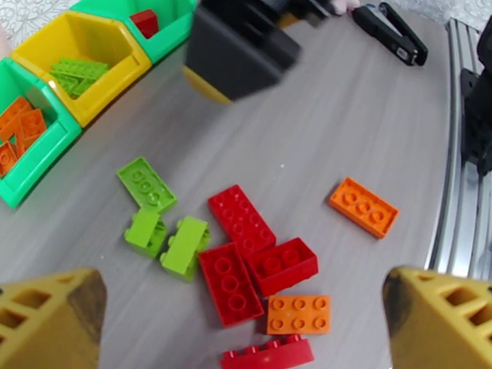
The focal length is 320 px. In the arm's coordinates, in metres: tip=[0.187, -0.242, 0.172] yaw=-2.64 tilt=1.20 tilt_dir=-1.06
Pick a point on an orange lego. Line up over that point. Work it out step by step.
Orange lego: pixel (353, 200)
Going straight down, the gripper lands at: (244, 338)
Gap right in the picture: about 0.103 m
Gap up in the picture: about 0.119 m
Picture right, in the arm's axes = (cos(yaw), sin(yaw)) = (cos(-2.64), sin(-2.64)) = (-0.877, -0.481)
Picture up, in the arm's axes = (-sin(yaw), cos(yaw)) = (0.481, -0.877)
Move = gap right * picture right + gap up * picture up = 0.103 * (-0.877, -0.481) + 0.119 * (0.481, -0.877) = (-0.033, -0.154) m
Goal = tip + move = (0.187, -0.242) + (-0.033, -0.154) = (0.154, -0.396) m
Length of the move = sqrt((-0.033)^2 + (-0.154)^2) = 0.157 m
Lined up already (within 0.02 m)? 0.157 >= 0.02, so no
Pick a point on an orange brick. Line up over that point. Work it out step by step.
Orange brick: pixel (2, 157)
Going straight down, the gripper lands at: (244, 338)
Gap right in the picture: about -0.285 m
Gap up in the picture: about 0.158 m
Picture right, in the arm's axes = (cos(yaw), sin(yaw)) = (cos(-2.64), sin(-2.64)) = (-0.877, -0.481)
Picture up, in the arm's axes = (-sin(yaw), cos(yaw)) = (0.481, -0.877)
Move = gap right * picture right + gap up * picture up = -0.285 * (-0.877, -0.481) + 0.158 * (0.481, -0.877) = (0.326, -0.001) m
Goal = tip + move = (0.187, -0.242) + (0.326, -0.001) = (0.513, -0.243) m
Length of the move = sqrt(0.326^2 + (-0.001)^2) = 0.326 m
Lined up already (within 0.02 m)? 0.326 >= 0.02, so no
